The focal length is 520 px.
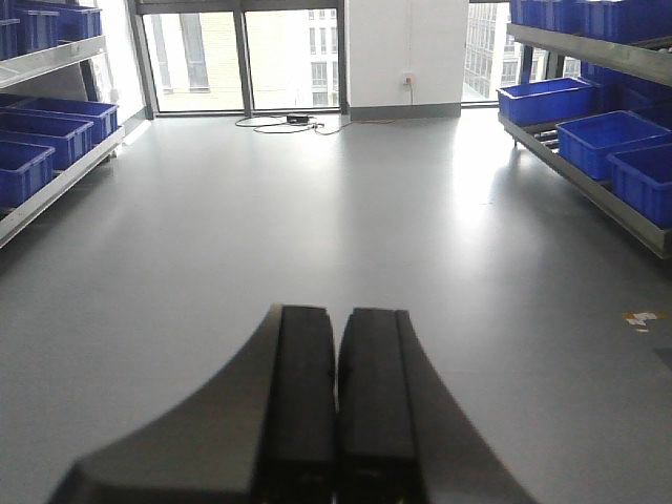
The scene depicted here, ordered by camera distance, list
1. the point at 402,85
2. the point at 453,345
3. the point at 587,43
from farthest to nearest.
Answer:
the point at 402,85 > the point at 587,43 > the point at 453,345

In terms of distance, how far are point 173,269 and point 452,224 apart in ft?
4.095

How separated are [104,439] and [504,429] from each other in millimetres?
961

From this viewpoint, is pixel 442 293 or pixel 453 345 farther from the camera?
pixel 442 293

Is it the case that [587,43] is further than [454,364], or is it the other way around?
[587,43]

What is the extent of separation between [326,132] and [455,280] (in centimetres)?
232.9

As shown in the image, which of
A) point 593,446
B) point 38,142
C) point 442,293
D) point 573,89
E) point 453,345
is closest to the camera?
point 593,446

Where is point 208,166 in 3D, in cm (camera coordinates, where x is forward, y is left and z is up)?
(334.3, 74.9, 40.8)

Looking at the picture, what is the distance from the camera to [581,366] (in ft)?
4.729

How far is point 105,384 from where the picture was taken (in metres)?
1.438

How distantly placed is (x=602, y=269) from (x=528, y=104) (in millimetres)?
1447

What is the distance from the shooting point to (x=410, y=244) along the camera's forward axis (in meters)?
2.233

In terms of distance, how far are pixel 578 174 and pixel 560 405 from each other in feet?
4.449

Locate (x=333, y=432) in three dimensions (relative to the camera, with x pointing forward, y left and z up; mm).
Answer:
(90, -1, -35)

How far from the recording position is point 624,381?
1.378 meters

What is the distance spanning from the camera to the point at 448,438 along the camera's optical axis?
0.274ft

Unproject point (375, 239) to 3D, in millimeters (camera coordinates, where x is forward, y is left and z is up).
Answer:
(2279, -222, -45)

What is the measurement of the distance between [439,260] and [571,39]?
1.211 m

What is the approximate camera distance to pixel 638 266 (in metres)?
1.977

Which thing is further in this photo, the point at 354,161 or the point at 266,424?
the point at 354,161

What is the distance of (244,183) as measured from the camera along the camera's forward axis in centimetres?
301.9

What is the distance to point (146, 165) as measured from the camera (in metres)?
3.401

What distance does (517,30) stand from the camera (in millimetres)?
3092
